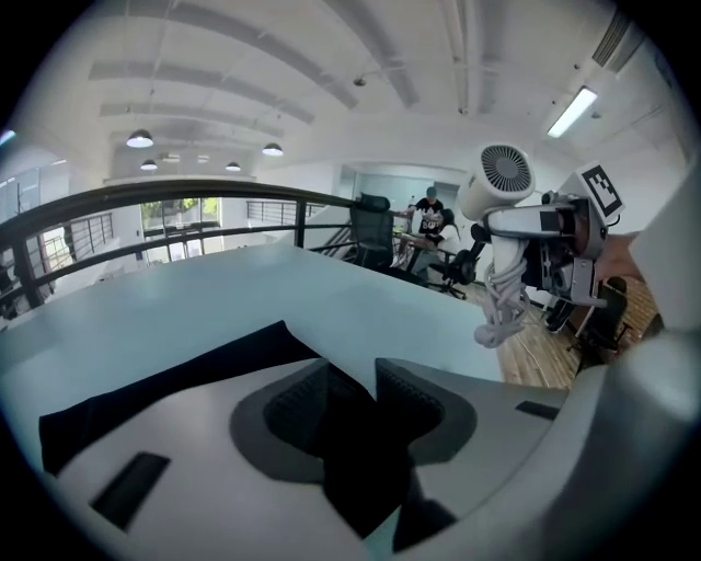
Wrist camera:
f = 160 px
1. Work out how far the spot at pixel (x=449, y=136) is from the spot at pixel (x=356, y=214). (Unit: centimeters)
338.8
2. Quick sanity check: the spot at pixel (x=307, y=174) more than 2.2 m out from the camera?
Yes
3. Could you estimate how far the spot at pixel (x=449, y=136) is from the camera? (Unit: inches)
102.0
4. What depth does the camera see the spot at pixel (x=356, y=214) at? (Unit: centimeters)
144.1
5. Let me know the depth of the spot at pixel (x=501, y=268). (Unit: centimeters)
15.7
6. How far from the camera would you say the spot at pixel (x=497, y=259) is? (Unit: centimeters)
15.8
